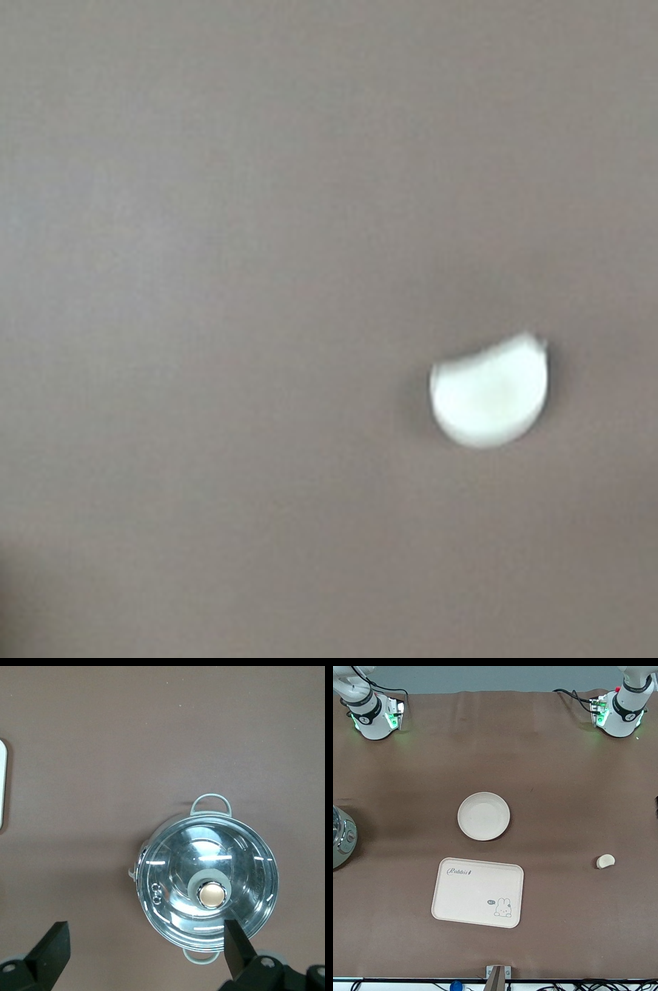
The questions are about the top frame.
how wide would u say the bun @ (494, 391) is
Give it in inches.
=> 2.5
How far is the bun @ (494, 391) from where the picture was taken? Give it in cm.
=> 56.4
